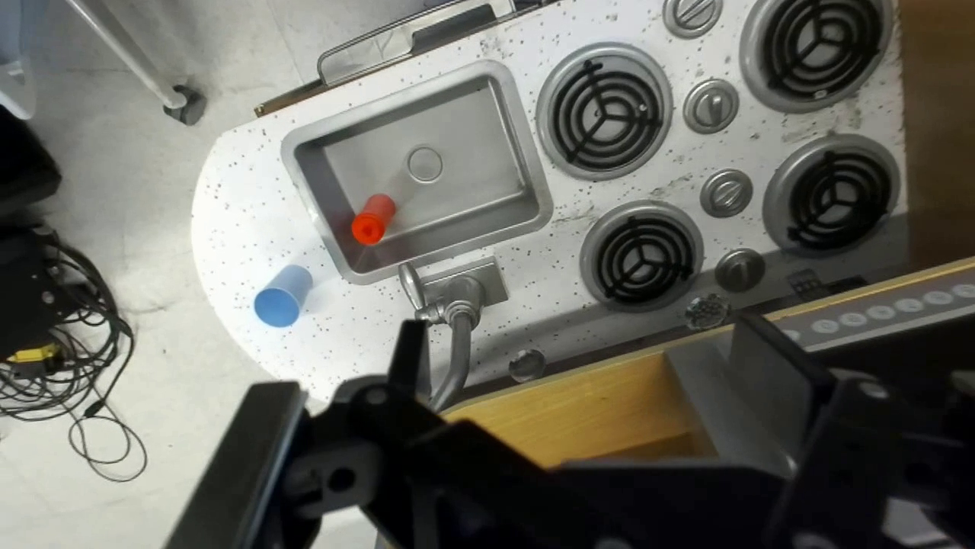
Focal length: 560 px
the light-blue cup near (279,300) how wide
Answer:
In reality, the light-blue cup near (279,300) is 0.042 m wide.
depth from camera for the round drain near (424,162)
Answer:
Measured from the camera, the round drain near (424,162) is 0.642 m away.
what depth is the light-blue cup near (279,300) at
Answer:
From where the picture was taken, the light-blue cup near (279,300) is about 0.556 m away.
